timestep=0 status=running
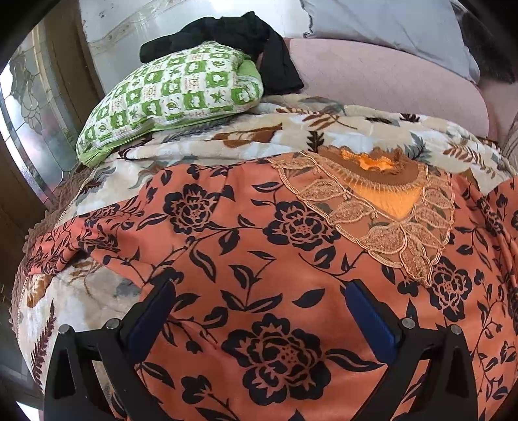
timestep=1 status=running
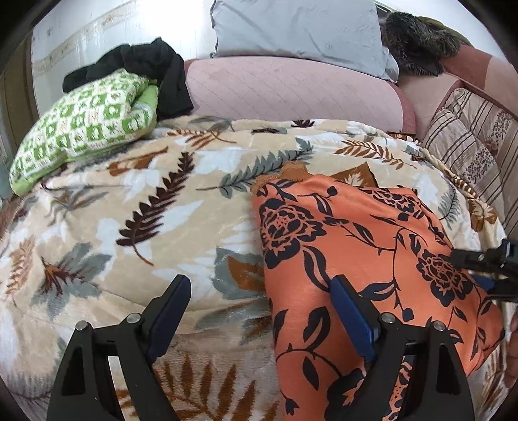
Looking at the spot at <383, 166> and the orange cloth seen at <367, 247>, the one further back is the spot at <383, 166>.
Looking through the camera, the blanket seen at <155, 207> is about 9.8 inches away.
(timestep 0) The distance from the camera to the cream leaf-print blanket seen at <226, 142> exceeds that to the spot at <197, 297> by 6.3 inches.
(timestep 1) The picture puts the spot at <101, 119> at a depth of 11.4 inches.
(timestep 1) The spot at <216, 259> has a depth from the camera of 7.8 inches.
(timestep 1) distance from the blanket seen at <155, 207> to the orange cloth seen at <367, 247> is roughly 10.0 inches
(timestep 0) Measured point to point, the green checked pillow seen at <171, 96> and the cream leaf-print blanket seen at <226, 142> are 6.8 inches apart.
